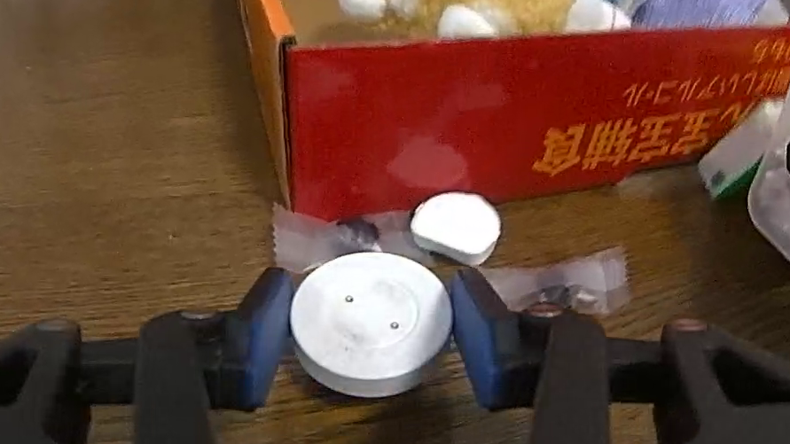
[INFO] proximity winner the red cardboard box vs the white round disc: the white round disc
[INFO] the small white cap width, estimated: 3 cm
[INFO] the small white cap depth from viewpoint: 21 cm
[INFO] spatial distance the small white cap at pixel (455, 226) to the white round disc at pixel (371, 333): 8 cm
